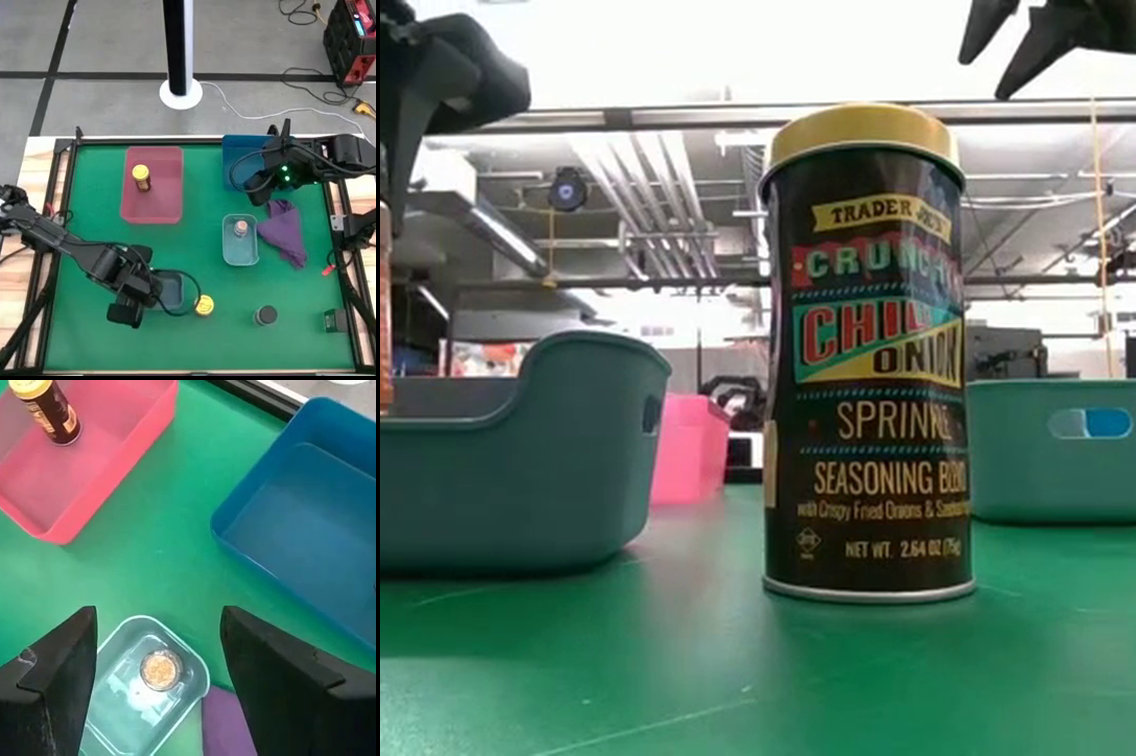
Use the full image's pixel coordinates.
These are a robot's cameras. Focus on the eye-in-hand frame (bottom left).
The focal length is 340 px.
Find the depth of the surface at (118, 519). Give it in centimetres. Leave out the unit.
42.7
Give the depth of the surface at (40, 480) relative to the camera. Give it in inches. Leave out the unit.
17.5
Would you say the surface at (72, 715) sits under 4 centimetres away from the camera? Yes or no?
No.
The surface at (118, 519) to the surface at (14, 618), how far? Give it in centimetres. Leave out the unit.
18.3
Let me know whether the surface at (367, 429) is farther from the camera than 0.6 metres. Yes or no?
No.
